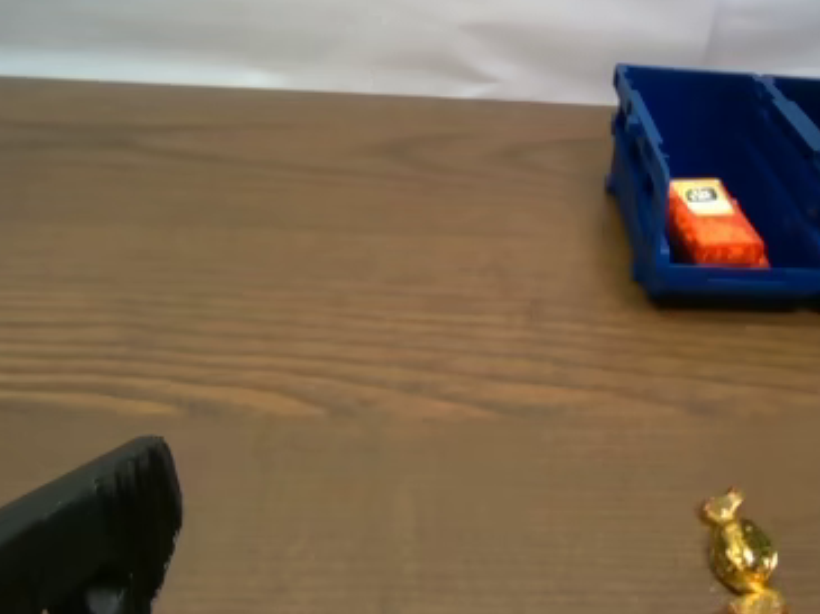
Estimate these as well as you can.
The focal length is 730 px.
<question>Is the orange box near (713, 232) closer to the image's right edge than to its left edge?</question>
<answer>yes</answer>
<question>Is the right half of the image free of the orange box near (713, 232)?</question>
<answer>no</answer>
